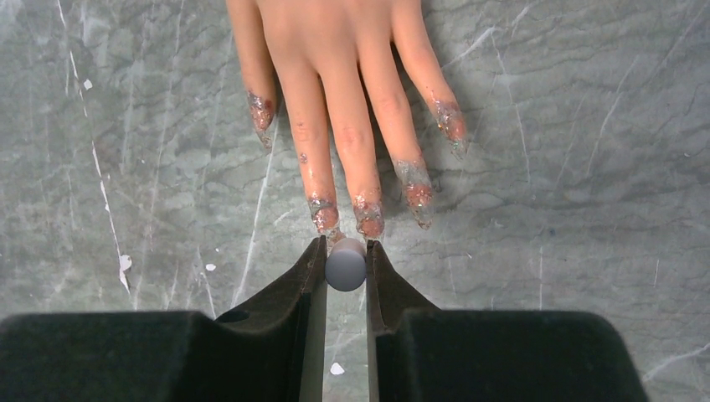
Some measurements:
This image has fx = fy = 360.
Need the closer of the spot at pixel (596, 221) and the round grey brush cap near (346, 266) to the camera.
the round grey brush cap near (346, 266)
Need the closer of the spot at pixel (680, 90) and the spot at pixel (246, 223) to the camera.
the spot at pixel (680, 90)
Need the closer of the spot at pixel (146, 131) and the spot at pixel (520, 239) to the camera.
the spot at pixel (520, 239)
depth from camera for the spot at pixel (288, 242)
217 millimetres
I'd like the distance from the camera to the spot at pixel (251, 233).
224 millimetres
how far between the spot at pixel (246, 223) and the round grey brush cap near (346, 266)
115 millimetres
